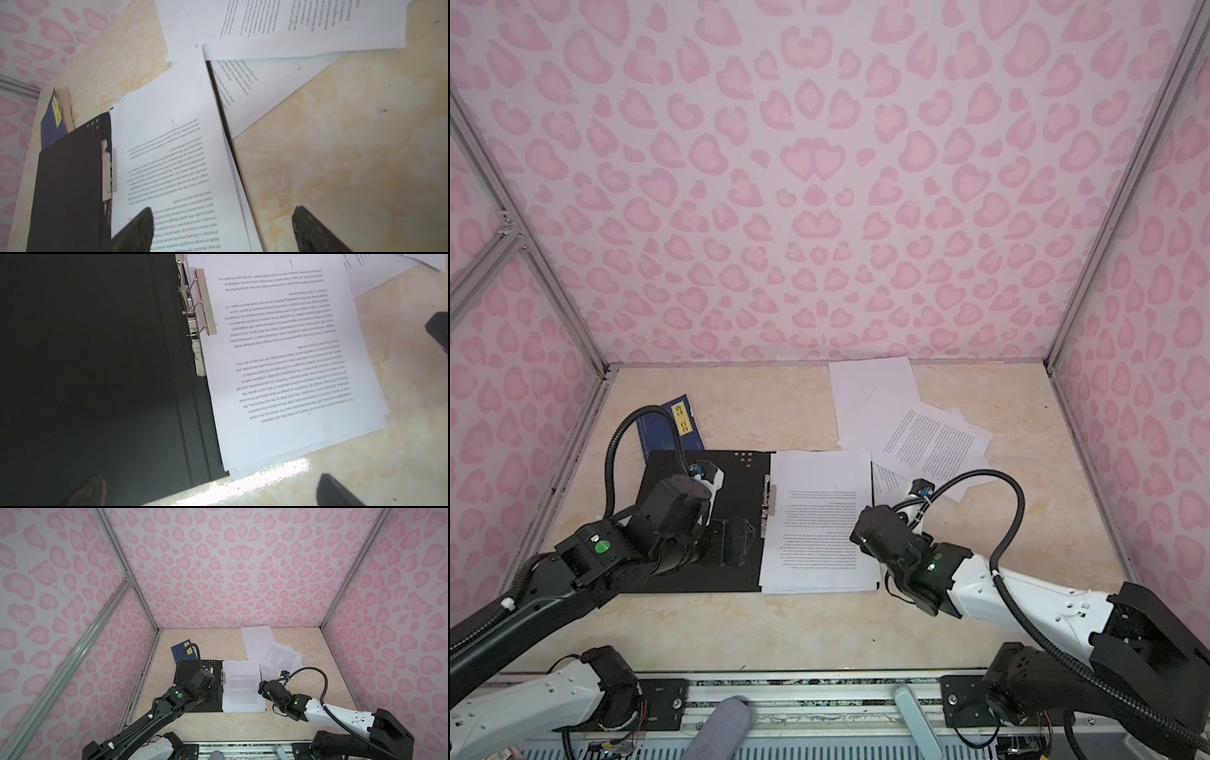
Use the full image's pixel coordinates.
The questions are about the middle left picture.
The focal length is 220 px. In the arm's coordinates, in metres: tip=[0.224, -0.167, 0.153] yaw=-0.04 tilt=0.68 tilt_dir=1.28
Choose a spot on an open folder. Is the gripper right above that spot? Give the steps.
Open folder: at (37, 334)
Going straight down, the gripper lands at: (179, 439)
Offset right in the image ~ -0.138 m
Offset up in the image ~ 0.096 m
Image right, in the arm's axes = (cos(yaw), sin(yaw)) = (cos(-0.04), sin(-0.04)) = (0.999, -0.040)
Image up, in the arm's axes = (-sin(yaw), cos(yaw)) = (0.040, 0.999)
Move = offset right * image right + offset up * image up = -0.138 * (0.999, -0.040) + 0.096 * (0.040, 0.999) = (-0.134, 0.101) m
Target = tip + move = (0.224, -0.167) + (-0.134, 0.101) = (0.090, -0.066) m
Length of the move = sqrt((-0.134)**2 + 0.101**2) = 0.168 m
Lined up (within 0.02 m)? 0.168 >= 0.02, so no
